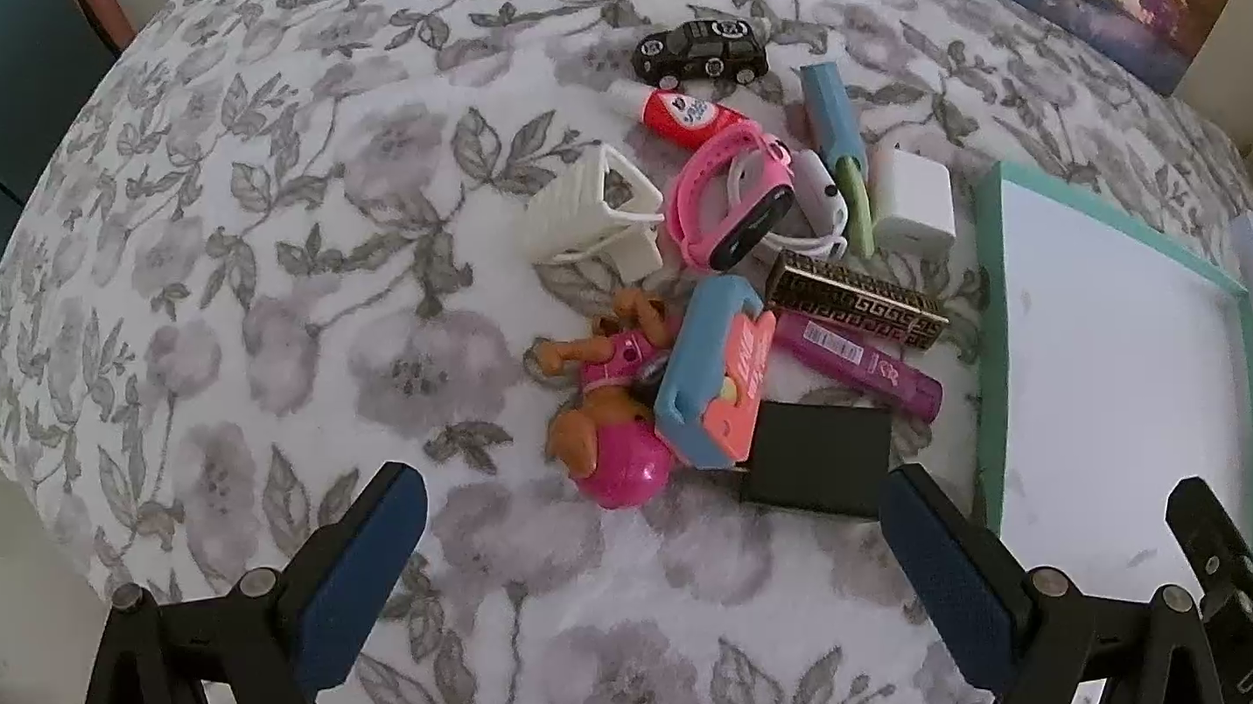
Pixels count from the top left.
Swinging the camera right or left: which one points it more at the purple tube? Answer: right
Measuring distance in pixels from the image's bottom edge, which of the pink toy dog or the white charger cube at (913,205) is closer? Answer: the pink toy dog
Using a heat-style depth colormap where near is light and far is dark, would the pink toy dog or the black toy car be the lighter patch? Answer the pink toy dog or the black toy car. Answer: the pink toy dog
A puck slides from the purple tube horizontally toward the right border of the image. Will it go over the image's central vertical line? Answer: no
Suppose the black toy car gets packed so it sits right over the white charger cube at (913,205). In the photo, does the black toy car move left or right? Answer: right
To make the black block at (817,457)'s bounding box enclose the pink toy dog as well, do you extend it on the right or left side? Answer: left
